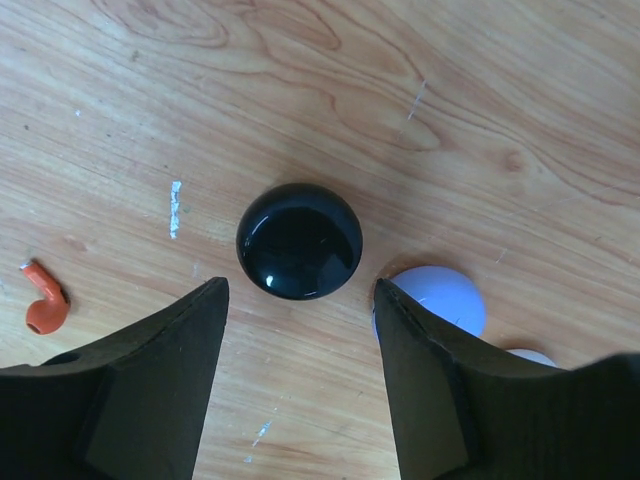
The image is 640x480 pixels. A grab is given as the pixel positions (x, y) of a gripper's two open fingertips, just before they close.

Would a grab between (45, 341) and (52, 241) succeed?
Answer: Yes

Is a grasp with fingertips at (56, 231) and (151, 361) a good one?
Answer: No

